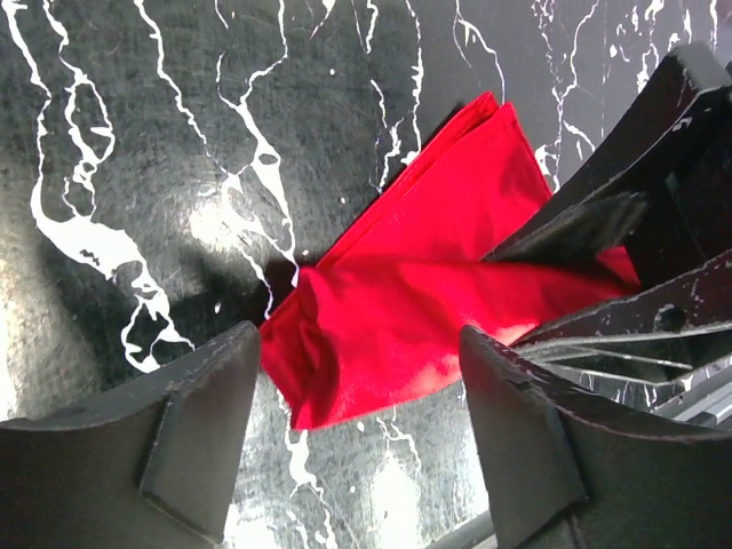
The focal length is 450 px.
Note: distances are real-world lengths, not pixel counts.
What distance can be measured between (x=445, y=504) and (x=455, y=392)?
63mm

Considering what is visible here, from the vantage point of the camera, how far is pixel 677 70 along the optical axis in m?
0.135

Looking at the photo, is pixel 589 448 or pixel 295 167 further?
pixel 295 167

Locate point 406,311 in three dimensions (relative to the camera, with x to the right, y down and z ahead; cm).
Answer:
(1.4, 1.2, 16.4)

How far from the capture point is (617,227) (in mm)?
187

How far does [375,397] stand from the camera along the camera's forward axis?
0.156 metres

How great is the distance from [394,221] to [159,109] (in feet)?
0.323

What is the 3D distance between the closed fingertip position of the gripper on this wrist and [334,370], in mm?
15

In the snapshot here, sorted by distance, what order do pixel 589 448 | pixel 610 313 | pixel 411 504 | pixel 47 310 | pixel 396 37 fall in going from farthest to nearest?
pixel 411 504 → pixel 396 37 → pixel 610 313 → pixel 47 310 → pixel 589 448

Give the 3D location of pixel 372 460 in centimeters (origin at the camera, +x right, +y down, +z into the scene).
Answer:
(0.2, 8.5, 20.7)

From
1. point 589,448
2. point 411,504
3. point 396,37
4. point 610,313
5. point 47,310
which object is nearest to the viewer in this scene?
point 589,448

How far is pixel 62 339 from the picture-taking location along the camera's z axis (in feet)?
0.449

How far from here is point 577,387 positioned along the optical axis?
9.6 cm

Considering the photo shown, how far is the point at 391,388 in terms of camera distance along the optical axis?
0.516 feet

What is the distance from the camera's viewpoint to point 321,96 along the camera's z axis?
17.1 cm

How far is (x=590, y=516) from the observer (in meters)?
0.069

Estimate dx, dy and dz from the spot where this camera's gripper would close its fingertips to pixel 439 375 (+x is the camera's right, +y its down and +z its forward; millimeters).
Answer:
(28, 16, 15)

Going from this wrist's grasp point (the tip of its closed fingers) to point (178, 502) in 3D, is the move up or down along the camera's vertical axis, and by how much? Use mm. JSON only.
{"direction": "down", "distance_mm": 24}

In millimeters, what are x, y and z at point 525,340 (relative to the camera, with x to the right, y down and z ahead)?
(62, 24, 176)

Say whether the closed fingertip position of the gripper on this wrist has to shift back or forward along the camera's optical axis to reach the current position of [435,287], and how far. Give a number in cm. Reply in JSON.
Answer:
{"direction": "forward", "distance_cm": 1.9}

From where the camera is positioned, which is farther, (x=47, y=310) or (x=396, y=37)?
(x=396, y=37)

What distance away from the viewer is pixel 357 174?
0.184 m

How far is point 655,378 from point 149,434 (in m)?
0.195

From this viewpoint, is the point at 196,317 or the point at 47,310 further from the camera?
the point at 196,317

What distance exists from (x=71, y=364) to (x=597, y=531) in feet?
0.484
